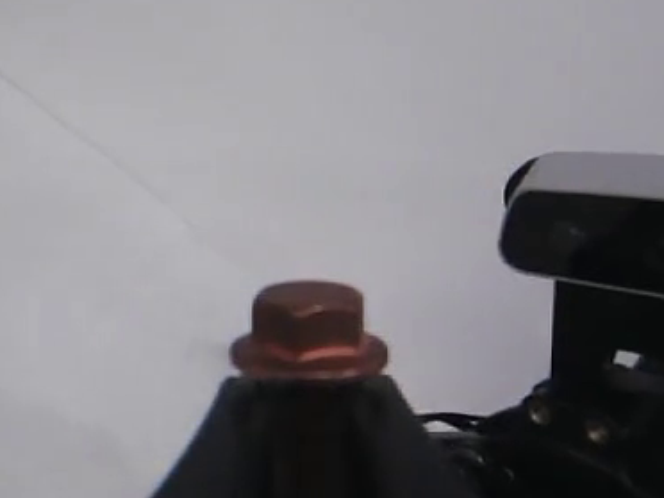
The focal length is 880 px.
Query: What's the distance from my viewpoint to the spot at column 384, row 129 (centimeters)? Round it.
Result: 59 centimeters
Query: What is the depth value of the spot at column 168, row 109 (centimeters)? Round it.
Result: 62 centimeters
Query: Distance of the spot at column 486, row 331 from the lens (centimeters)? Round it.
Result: 62 centimeters
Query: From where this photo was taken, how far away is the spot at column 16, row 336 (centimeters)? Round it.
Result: 49 centimeters
